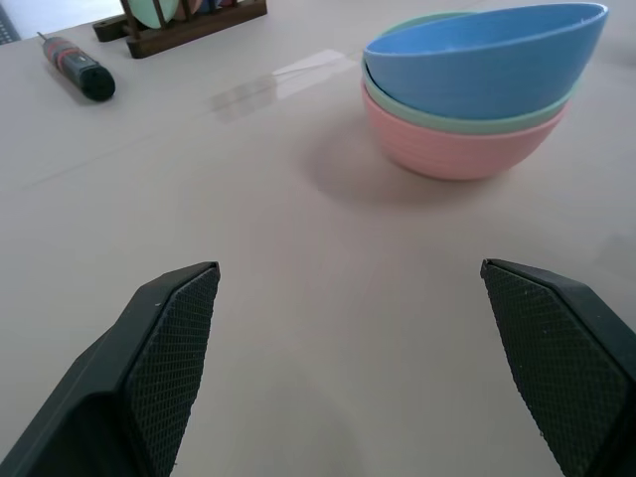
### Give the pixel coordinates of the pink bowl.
(452, 150)

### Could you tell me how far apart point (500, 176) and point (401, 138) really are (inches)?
Approx. 3.2 in

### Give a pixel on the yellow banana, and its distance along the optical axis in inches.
I don't see any yellow banana in this image.

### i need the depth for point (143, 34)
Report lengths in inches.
Approx. 19.7 in

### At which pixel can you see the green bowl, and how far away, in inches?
(470, 125), 8.7 in

